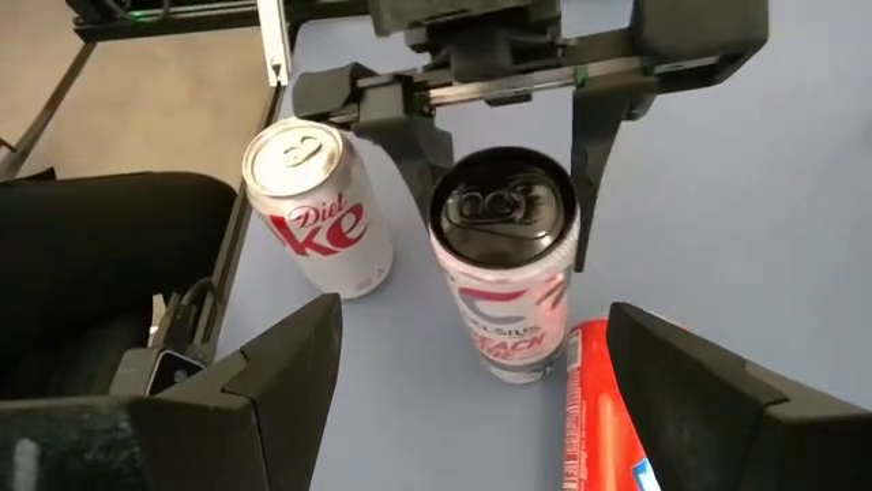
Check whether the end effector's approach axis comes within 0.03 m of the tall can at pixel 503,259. yes
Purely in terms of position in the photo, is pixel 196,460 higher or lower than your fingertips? lower
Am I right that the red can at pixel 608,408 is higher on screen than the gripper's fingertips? no
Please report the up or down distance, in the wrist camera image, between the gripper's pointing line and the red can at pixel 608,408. down by 0.095 m
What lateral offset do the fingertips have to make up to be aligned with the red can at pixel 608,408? right by 0.073 m
